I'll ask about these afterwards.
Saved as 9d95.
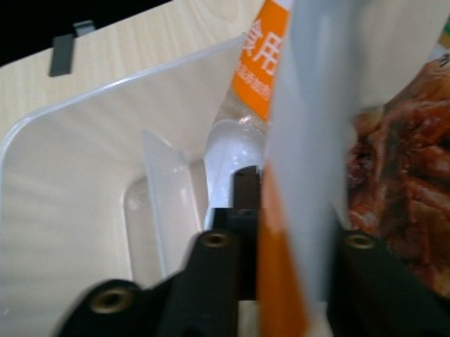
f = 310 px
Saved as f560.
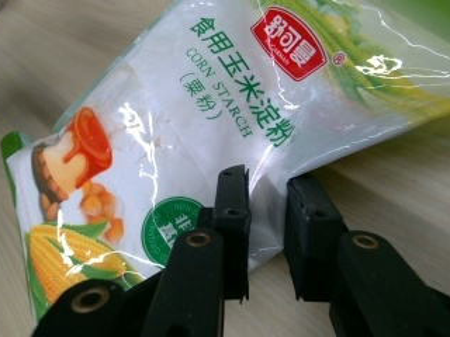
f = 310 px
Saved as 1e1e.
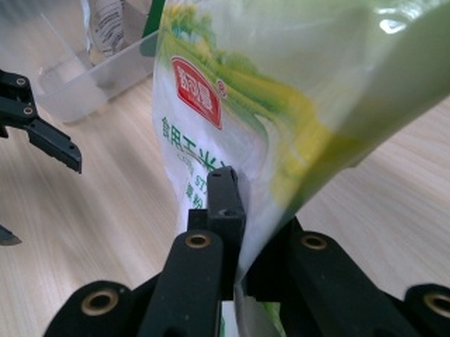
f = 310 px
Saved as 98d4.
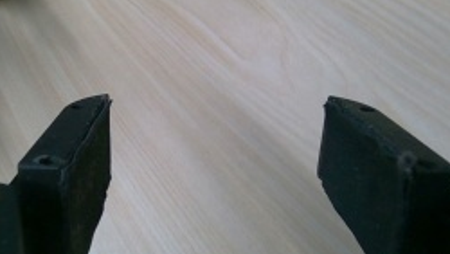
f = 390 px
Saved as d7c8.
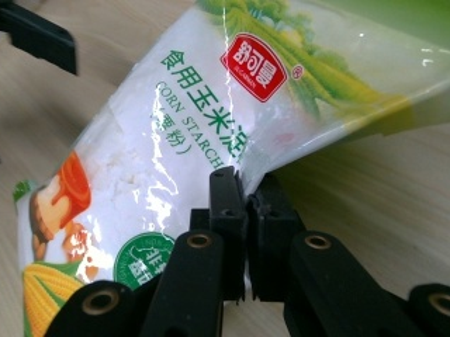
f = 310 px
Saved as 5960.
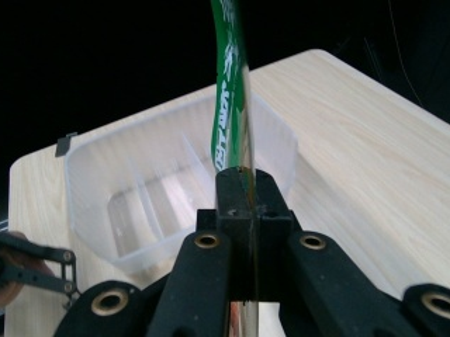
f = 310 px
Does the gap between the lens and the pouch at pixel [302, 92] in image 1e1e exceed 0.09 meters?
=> No.
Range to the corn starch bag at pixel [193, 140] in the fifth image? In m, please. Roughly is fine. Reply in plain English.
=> The depth of the corn starch bag at pixel [193, 140] in the fifth image is 0.11 meters.
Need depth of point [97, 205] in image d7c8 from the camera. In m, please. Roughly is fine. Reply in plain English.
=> The camera is separated from point [97, 205] in image d7c8 by 0.09 meters.
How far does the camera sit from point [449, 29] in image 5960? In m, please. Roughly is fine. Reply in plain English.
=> The distance between the lens and point [449, 29] in image 5960 is 1.12 meters.
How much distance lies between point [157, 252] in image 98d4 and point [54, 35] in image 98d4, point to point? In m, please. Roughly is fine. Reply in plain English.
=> Measured in 3D, the distance from point [157, 252] in image 98d4 to point [54, 35] in image 98d4 is 0.16 meters.
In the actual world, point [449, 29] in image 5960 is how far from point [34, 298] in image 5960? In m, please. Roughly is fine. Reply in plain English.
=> The estimated distance from point [34, 298] in image 5960 to point [449, 29] in image 5960 is 1.43 meters.
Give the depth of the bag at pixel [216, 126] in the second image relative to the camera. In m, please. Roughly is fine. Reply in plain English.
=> The range from the camera to the bag at pixel [216, 126] in the second image is 0.10 meters.
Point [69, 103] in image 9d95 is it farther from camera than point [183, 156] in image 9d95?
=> No.
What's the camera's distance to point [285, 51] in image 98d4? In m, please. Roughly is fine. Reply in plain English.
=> The distance from the camera to point [285, 51] in image 98d4 is 0.21 meters.
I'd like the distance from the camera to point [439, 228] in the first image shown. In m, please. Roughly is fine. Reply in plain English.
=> Point [439, 228] in the first image shown has a depth from the camera of 0.11 meters.
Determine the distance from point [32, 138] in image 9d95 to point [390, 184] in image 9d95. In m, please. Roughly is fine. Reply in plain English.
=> Straight-line distance, point [32, 138] in image 9d95 to point [390, 184] in image 9d95: 0.18 meters.
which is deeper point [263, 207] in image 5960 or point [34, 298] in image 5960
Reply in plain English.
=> Of the pair point [263, 207] in image 5960 and point [34, 298] in image 5960, the one farther out is point [34, 298] in image 5960.
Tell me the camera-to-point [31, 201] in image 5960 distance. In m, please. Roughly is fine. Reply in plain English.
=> The depth of point [31, 201] in image 5960 is 0.42 meters.
